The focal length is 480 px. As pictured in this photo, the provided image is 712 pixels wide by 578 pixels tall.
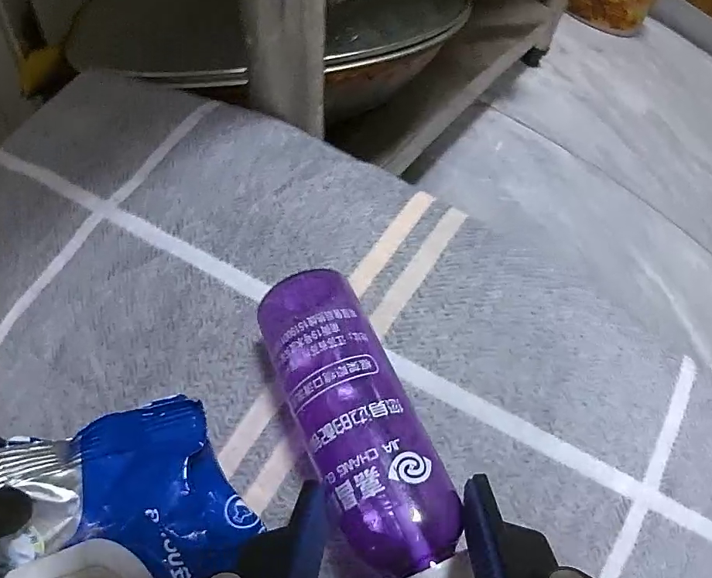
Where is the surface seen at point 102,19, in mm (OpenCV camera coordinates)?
(-201, -222, 295)

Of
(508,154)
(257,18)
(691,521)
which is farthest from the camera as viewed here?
(508,154)

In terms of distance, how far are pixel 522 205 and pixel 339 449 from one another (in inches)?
17.83

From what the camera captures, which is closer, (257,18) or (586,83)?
(257,18)

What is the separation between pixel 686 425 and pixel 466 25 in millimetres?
504

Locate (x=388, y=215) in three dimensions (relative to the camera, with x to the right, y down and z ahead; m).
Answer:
(0.013, -0.029, 0.189)

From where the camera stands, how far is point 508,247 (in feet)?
0.606

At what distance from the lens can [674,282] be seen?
0.468 meters

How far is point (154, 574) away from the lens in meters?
0.091

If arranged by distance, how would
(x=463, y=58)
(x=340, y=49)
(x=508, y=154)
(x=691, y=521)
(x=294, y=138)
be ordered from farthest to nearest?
(x=508, y=154) → (x=463, y=58) → (x=340, y=49) → (x=294, y=138) → (x=691, y=521)

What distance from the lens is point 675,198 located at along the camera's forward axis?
0.540 meters

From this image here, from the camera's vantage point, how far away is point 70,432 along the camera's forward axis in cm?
14.3

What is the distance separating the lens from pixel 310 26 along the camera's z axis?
0.606 feet

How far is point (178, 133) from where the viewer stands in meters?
0.211

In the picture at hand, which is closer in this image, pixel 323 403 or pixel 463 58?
pixel 323 403

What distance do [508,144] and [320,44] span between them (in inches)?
16.36

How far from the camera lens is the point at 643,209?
1.710ft

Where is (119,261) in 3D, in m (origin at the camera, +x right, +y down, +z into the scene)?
(-0.096, -0.015, 0.177)

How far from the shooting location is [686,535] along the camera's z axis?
127mm

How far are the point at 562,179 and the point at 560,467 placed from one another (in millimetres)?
469

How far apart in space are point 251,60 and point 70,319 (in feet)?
0.447

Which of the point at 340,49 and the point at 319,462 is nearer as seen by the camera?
the point at 319,462

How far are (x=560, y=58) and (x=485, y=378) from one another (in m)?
0.738
